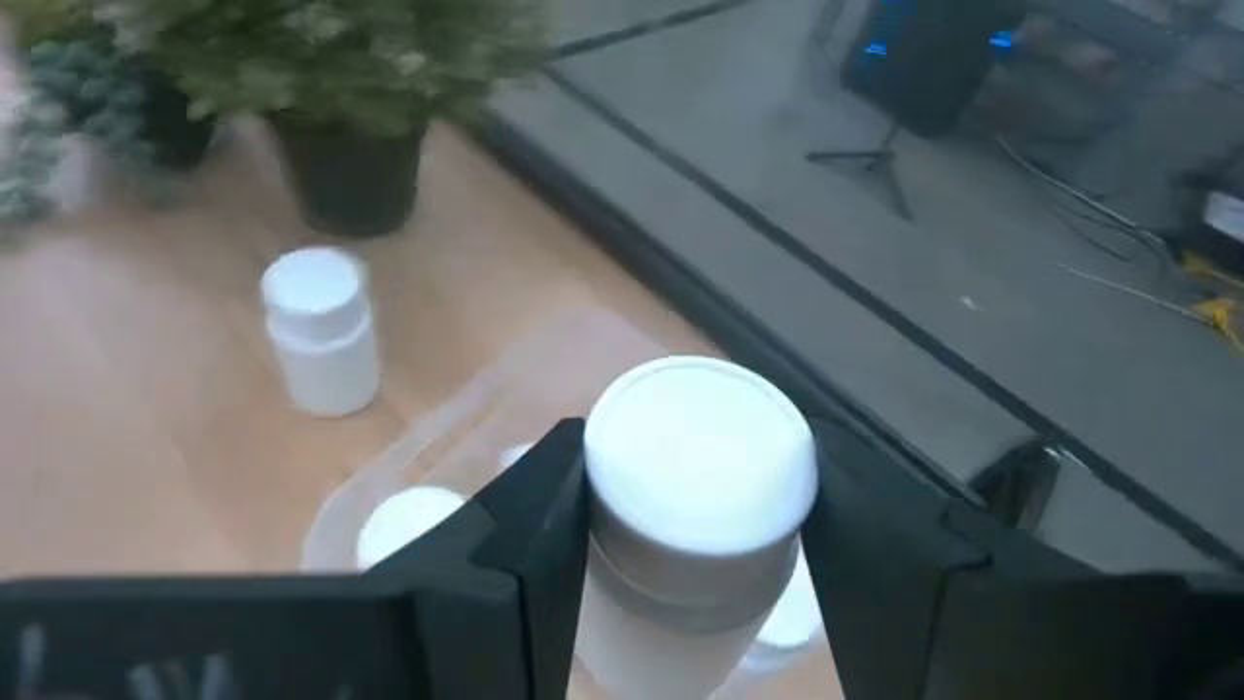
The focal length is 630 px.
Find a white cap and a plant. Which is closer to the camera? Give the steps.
White cap: pixel (420, 506), depth ~ 19.7 cm
Plant: pixel (370, 65), depth ~ 23.7 cm
Compare the depths: 19.7 < 23.7
Closer: white cap
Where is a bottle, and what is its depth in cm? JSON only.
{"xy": [321, 333], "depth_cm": 24.8}
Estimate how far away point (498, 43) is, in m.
0.257
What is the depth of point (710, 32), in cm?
263.9
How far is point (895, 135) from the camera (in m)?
2.421
